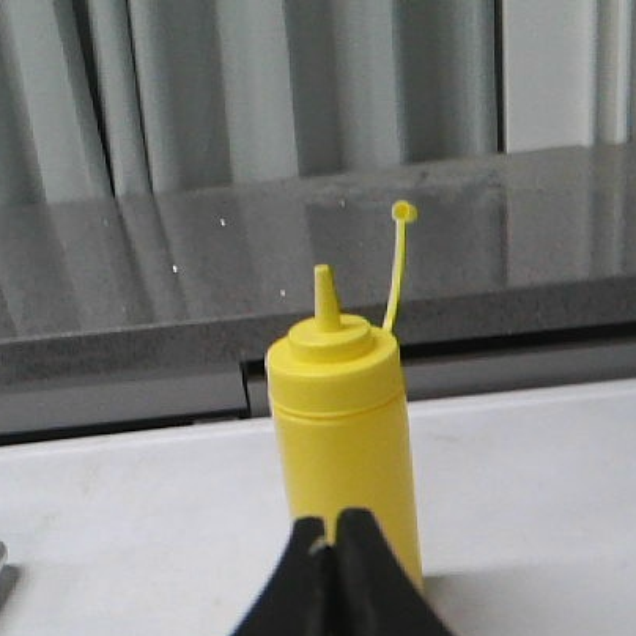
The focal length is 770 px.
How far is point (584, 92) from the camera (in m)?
1.130
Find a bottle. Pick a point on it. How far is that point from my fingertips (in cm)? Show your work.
Where the fingertips would meet: at (351, 572), depth: about 11.7 cm
Bottle: at (334, 373), depth: about 32.5 cm
Ahead = object depth - fingertip depth = 32.5 - 11.7 = 20.8 cm
Right of the fingertips: about -0.2 cm
Down from the fingertips: about -2.6 cm
Total distance = sqrt(ahead^2 + right^2 + down^2) = sqrt(20.8^2 + (-0.2)^2 + (-2.6)^2) = 21.0 cm
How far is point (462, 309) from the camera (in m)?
0.605
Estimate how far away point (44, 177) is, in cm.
120.0
